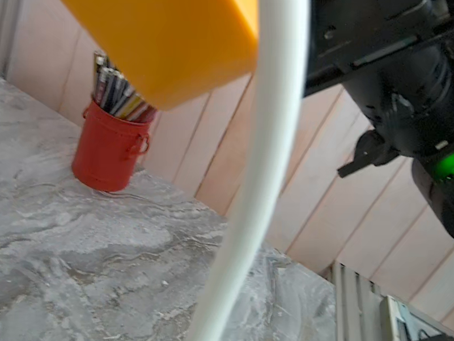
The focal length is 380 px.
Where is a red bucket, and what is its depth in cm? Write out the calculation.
Pixel: (111, 144)
Opposite edges: (79, 140), (136, 160)
Apparent size = sqrt((136 - 79)^2 + (160 - 140)^2) = 60 px
Actual size: about 8.2 cm
Depth = focal length * actual size / apparent size = 380 * 8.2 / 60 = 51.9 cm
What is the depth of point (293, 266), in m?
0.612
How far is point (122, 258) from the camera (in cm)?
47.2
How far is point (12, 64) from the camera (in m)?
0.722
